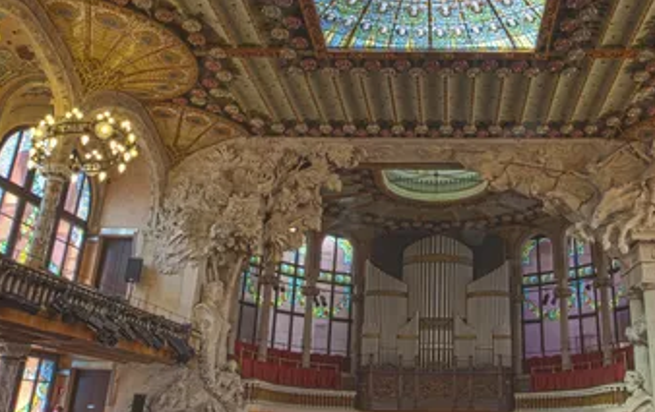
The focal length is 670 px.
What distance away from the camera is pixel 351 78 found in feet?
54.5

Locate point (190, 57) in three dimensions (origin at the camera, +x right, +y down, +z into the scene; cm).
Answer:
(-298, -341, 1569)

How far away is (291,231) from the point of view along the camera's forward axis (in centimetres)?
2017

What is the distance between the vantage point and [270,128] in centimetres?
1941

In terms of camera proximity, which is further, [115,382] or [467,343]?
[467,343]

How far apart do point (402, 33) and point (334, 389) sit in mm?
14765

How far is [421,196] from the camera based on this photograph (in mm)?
25640

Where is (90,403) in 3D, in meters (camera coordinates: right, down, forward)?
(-6.14, 5.22, 19.63)

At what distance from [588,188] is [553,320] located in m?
8.64

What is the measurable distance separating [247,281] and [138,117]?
9.40 m

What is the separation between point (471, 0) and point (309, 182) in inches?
320

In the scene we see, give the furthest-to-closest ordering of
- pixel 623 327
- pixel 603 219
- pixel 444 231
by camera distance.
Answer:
pixel 444 231
pixel 623 327
pixel 603 219

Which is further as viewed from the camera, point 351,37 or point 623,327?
point 623,327

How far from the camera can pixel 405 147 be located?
18.9 meters

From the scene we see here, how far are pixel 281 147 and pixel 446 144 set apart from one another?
15.6 ft

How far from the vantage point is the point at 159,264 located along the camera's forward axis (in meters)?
19.5

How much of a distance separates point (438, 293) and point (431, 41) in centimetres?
1397

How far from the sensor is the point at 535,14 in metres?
13.4

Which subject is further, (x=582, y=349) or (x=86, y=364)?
(x=582, y=349)

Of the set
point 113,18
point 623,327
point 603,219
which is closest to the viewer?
point 113,18

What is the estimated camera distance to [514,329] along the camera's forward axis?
25.2 meters

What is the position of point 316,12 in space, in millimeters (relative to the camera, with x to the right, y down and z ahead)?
(-158, -3987, 13725)

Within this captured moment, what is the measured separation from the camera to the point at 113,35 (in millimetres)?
14965
